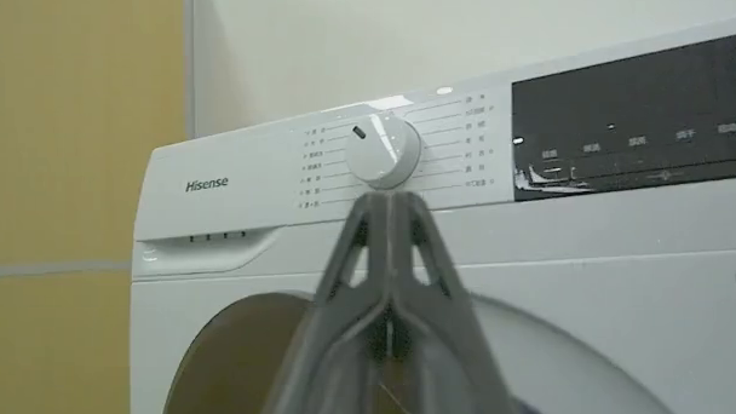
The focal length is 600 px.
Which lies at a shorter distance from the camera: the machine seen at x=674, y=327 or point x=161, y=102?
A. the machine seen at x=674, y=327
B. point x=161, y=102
A.

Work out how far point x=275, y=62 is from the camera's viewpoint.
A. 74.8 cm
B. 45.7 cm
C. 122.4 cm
C.

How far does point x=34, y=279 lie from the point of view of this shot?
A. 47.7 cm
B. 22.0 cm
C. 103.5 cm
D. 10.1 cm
C.

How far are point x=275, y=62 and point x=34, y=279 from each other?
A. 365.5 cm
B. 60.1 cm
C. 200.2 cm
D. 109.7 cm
B.

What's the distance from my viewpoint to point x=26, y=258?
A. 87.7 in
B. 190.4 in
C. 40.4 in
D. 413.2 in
C.

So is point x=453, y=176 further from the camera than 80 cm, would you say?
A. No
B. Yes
A.

